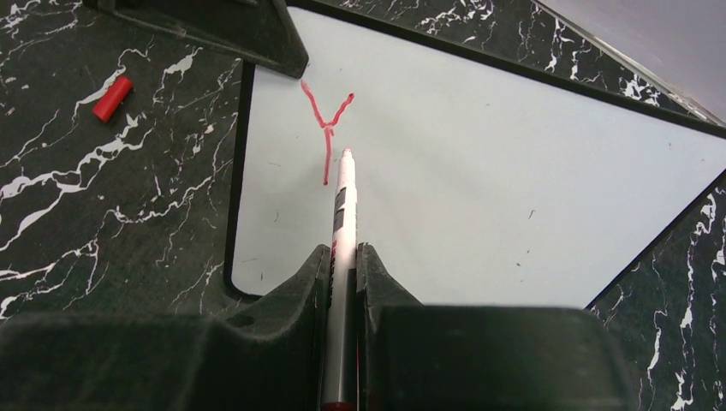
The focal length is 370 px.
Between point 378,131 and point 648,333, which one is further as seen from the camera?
point 648,333

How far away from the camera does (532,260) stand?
27.8cm

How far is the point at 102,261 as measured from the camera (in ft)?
0.920

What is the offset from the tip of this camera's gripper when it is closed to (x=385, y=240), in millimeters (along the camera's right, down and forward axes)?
(23, 4, 115)

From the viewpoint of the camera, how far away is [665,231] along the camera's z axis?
0.853 ft

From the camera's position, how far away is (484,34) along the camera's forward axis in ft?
1.497

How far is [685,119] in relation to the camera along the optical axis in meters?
0.208

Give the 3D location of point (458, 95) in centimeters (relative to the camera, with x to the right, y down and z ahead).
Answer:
(5.0, -6.0, 19.6)

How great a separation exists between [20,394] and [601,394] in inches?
1.82

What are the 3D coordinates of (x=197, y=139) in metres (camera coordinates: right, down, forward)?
(-0.146, -0.061, 0.325)

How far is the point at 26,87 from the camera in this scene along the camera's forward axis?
29.8cm

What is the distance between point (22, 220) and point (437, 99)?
1.019ft

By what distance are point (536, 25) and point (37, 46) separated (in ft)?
1.784

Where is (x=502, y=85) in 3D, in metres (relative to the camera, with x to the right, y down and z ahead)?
(0.073, -0.065, 0.194)

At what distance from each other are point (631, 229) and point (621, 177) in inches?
2.00

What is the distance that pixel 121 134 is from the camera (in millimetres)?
309

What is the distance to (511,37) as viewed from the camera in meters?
0.468

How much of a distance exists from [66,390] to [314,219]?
0.217m

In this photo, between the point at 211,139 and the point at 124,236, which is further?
the point at 211,139

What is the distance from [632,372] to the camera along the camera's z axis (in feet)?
1.262

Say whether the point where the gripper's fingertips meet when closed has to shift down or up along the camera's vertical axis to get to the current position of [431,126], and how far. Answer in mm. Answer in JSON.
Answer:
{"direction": "up", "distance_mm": 64}

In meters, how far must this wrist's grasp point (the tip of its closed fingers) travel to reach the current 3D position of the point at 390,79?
0.096

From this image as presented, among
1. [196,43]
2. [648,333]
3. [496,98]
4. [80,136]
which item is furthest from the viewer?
[648,333]

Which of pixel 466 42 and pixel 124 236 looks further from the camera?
pixel 466 42

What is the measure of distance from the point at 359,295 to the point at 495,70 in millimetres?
145

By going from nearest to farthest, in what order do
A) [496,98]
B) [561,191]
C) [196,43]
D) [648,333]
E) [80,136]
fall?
[196,43] < [496,98] < [561,191] < [80,136] < [648,333]

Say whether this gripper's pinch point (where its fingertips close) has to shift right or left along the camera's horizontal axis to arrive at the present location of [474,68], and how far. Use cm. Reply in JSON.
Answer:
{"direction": "right", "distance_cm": 6.4}
